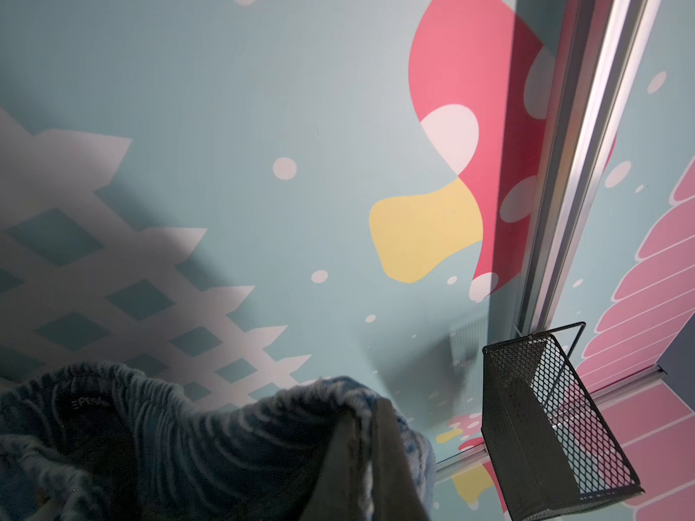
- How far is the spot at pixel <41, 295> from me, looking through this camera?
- 7.7 in or so.
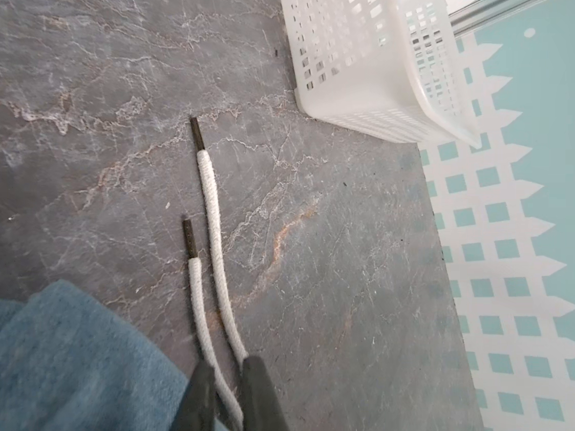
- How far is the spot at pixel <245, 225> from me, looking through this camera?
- 8.6 in or so.
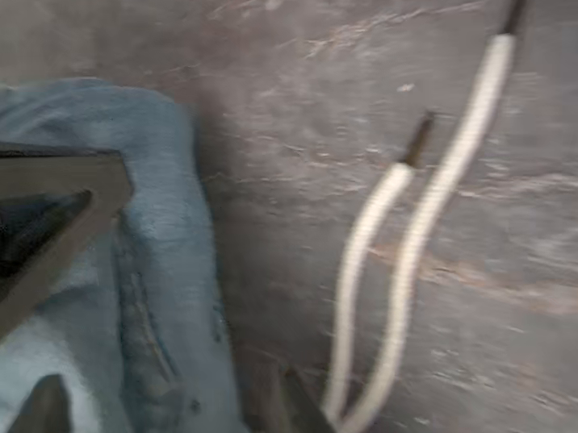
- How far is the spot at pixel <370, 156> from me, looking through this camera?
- 9.2 in or so.
